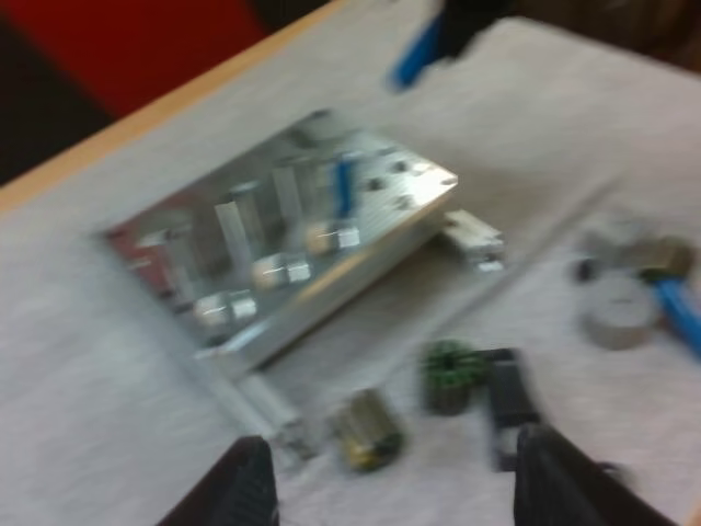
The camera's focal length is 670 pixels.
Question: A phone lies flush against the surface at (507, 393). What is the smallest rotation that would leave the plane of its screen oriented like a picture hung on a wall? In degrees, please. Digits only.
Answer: 88

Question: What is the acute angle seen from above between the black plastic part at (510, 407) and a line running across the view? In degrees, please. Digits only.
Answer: 88

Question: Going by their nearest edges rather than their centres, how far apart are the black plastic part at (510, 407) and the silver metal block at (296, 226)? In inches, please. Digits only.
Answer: 4.1

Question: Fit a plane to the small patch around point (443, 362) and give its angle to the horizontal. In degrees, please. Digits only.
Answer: 2

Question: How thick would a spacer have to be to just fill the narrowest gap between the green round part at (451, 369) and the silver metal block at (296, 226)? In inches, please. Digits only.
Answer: 3.4

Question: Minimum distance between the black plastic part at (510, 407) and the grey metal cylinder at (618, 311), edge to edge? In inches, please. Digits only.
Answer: 2.1

